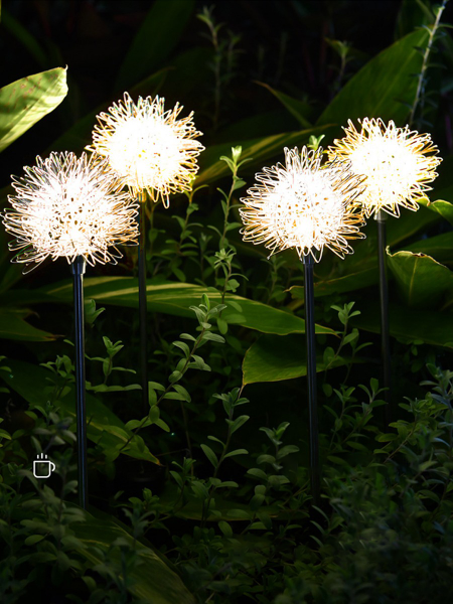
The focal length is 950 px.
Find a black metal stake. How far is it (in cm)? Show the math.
Location: (80, 376)
Edge pixels: (78, 256), (84, 507)
Size in the image = sqrt((84 - 78)**2 + (507 - 256)**2) = 251 px
Actual size ~ 30.2 cm
Depth = focal length * actual size / size in the image = 950 * 30.2 / 251 = 114.3 cm
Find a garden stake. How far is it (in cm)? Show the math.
Location: (306, 229)
Edge pixels: (303, 147), (315, 503)
Size in the image = sqrt((315 - 303)**2 + (503 - 147)**2) = 356 px
Actual size ~ 44.1 cm
Depth = focal length * actual size / size in the image = 950 * 44.1 / 356 = 117.7 cm
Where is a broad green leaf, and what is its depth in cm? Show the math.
Location: (183, 303)
Edge pixels: (38, 291), (332, 331)
Size in the image = sqrt((332 - 38)**2 + (331 - 291)**2) = 297 px
Actual size ~ 42.9 cm
Depth = focal length * actual size / size in the image = 950 * 42.9 / 297 = 137.2 cm
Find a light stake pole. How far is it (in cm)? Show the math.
Location: (388, 193)
Edge pixels: (388, 124), (388, 420)
Size in the image = 420 - 124 = 296 px
Actual size ~ 39.1 cm
Depth = focal length * actual size / size in the image = 950 * 39.1 / 296 = 125.5 cm
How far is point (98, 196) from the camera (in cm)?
114.4
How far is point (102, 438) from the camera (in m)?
1.243
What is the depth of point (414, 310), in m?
1.428
